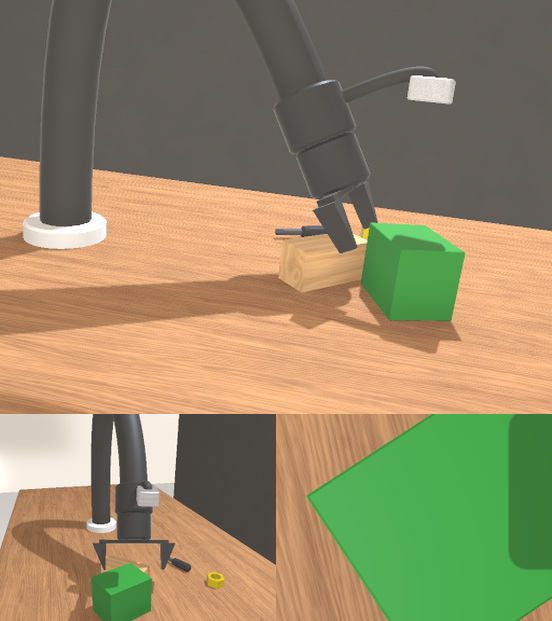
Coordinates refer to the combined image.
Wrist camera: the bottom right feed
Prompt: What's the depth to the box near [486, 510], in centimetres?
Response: 12.9 cm.

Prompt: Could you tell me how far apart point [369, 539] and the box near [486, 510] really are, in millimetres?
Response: 34 mm.

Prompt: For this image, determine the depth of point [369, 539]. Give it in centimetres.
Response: 12.3 cm.

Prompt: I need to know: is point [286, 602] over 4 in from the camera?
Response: Yep.

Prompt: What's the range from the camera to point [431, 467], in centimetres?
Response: 12.7 cm.

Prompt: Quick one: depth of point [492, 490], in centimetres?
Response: 12.9 cm.

